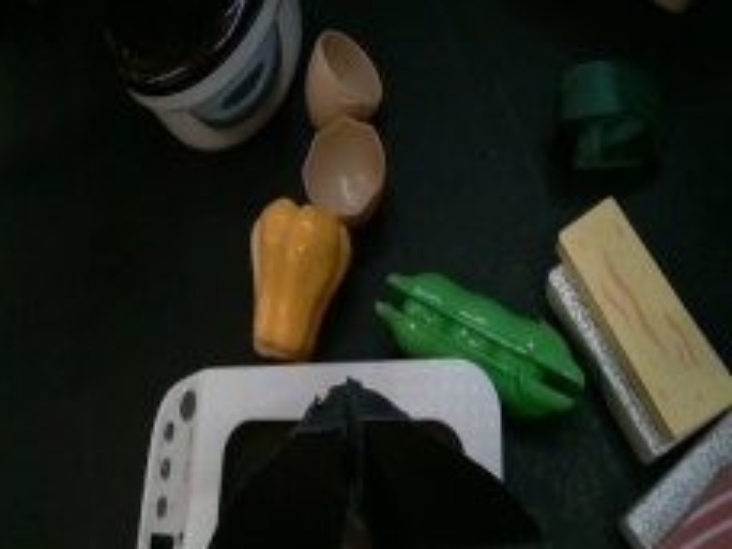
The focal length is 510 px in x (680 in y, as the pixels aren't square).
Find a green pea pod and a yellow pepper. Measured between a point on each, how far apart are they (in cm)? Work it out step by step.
Green pea pod: at (534, 370), depth ≈ 21.0 cm
Yellow pepper: at (303, 258), depth ≈ 23.9 cm
Difference across the image ≈ 10.5 cm
Depth difference = 23.9 - 21.0 = 2.9 cm
Total distance = sqrt(difference across the image^2 + depth difference^2) = sqrt(10.5^2 + 2.9^2) = 10.9 cm
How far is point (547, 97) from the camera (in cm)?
25.2
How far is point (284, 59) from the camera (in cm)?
28.6
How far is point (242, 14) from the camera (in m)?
0.247
